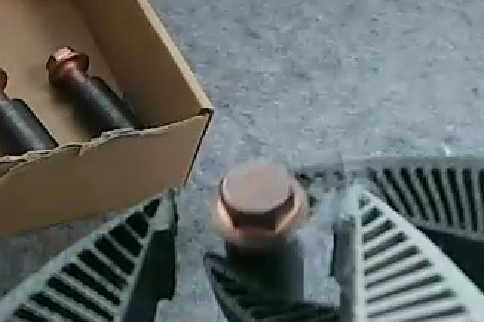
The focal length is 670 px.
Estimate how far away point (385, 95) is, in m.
0.372
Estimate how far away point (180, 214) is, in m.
0.281
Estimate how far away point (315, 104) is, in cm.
35.2
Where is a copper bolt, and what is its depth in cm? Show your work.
Pixel: (260, 207)
Edge pixels: (213, 205), (306, 205)
Apparent span = 306 - 213 = 93 px
True span ≈ 2.0 cm
Distance = focal length · true span / apparent span = 670 · 2.0 / 93 = 14.4 cm
